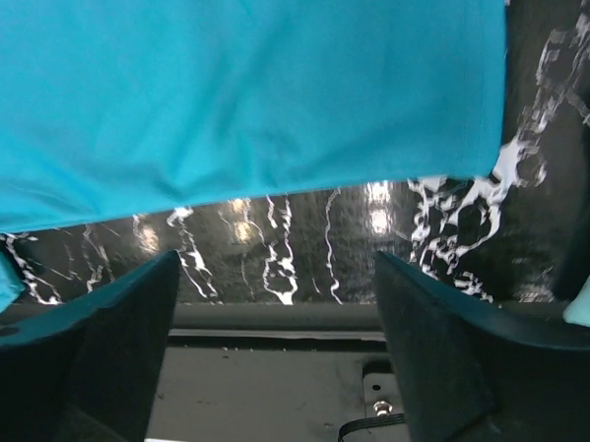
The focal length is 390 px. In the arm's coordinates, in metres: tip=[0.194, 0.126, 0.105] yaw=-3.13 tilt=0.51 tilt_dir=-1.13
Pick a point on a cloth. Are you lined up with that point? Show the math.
Cloth: pixel (124, 92)
Going straight down, the gripper lands at: (311, 181)
Offset right in the image ~ -0.112 m
Offset up in the image ~ 0.051 m
Image right, in the arm's axes = (cos(yaw), sin(yaw)) = (cos(-3.13), sin(-3.13)) = (-1.000, -0.012)
Image up, in the arm's axes = (-sin(yaw), cos(yaw)) = (0.012, -1.000)
Move = offset right * image right + offset up * image up = -0.112 * (-1.000, -0.012) + 0.051 * (0.012, -1.000) = (0.113, -0.050) m
Goal = tip + move = (0.194, 0.126) + (0.113, -0.050) = (0.307, 0.076) m
Distance to move = sqrt(0.113**2 + (-0.050)**2) = 0.124 m
Lined up (within 0.02 m)? 0.124 >= 0.02, so no
